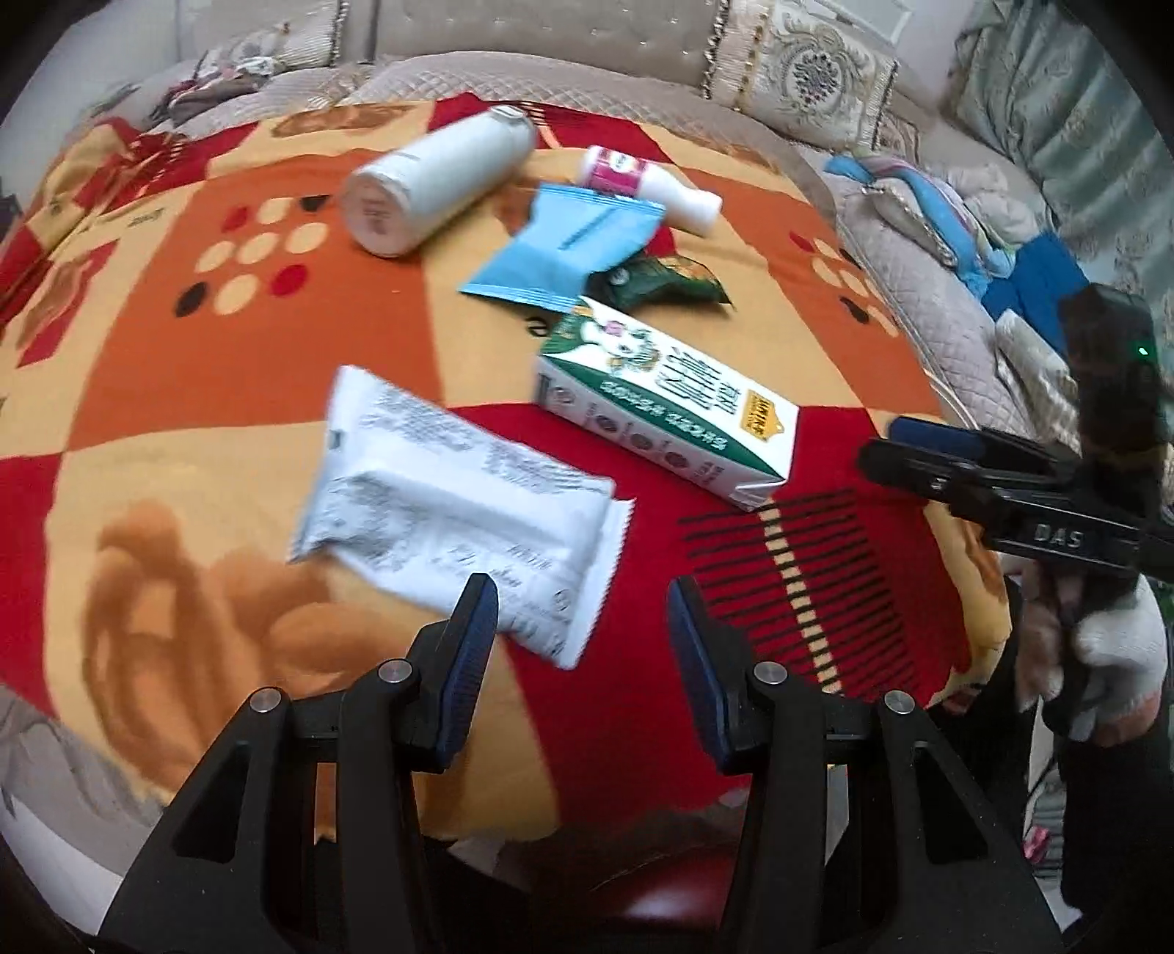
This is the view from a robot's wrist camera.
If a laser pointer held at the small bottle located at (x=646, y=183) put its dot on the wrapper, in which direction across the image was it shining, right or left? Answer: left
Which direction, left or right as seen by the camera, moves the wrapper horizontally farther from the small bottle located at (x=646, y=183)? Answer: left
If the small bottle located at (x=646, y=183) were perfectly sharp in this shot, would any blur on the wrapper come from it being behind the focus or in front of the focus? Answer: in front of the focus
In OpenGL-style texture coordinates with v = 0 at the bottom of the image, which has the smaller v, the large bottle located at (x=433, y=191) or the wrapper? Answer: the wrapper
If someone denied that the wrapper is nearer the camera than the small bottle located at (x=646, y=183), would they be right or wrong? Answer: wrong
